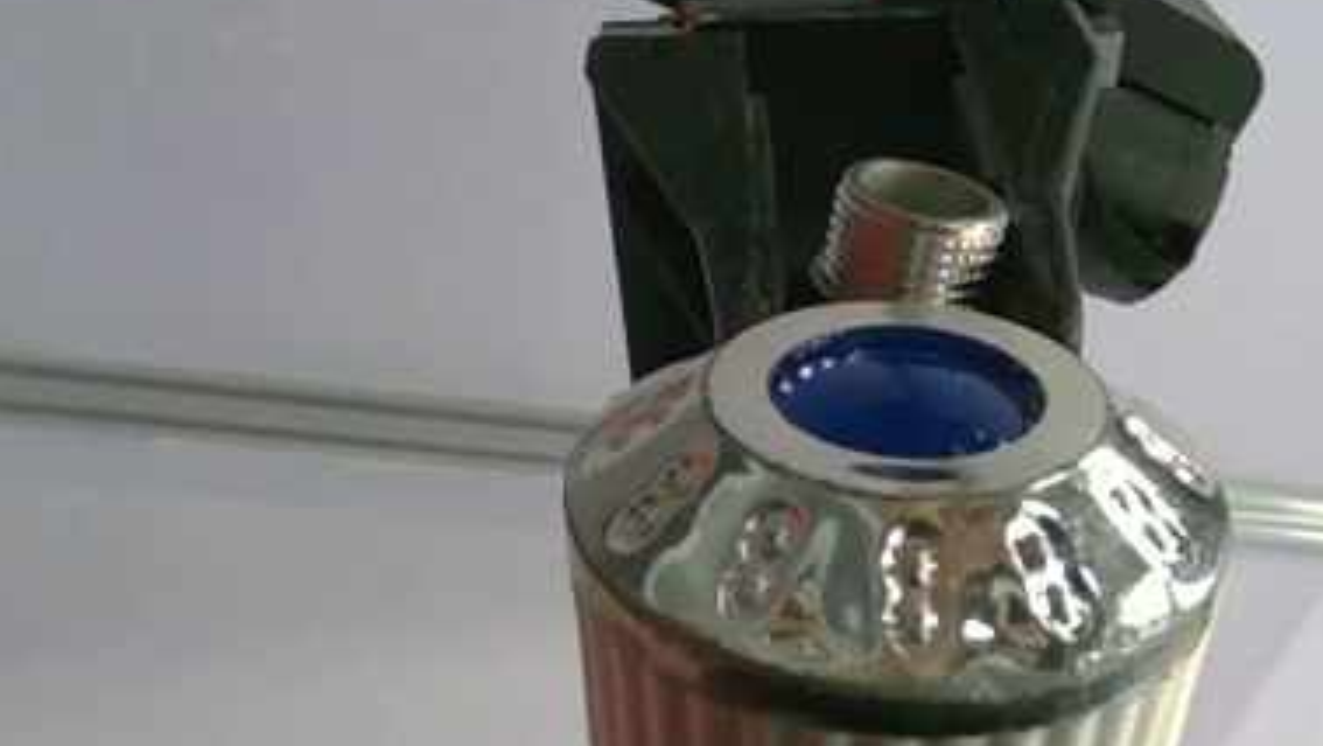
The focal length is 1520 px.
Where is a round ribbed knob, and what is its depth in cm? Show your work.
Location: (894, 527)
Opposite edges: (582, 647), (1202, 647)
Size in the image = 1202 − 582 = 620 px
Physical size ≈ 3.7 cm
Depth = focal length × physical size ÷ size in the image = 1520 × 3.7 ÷ 620 = 9.1 cm
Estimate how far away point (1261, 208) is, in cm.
82.5
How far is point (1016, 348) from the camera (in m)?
0.101
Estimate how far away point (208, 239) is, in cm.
78.6
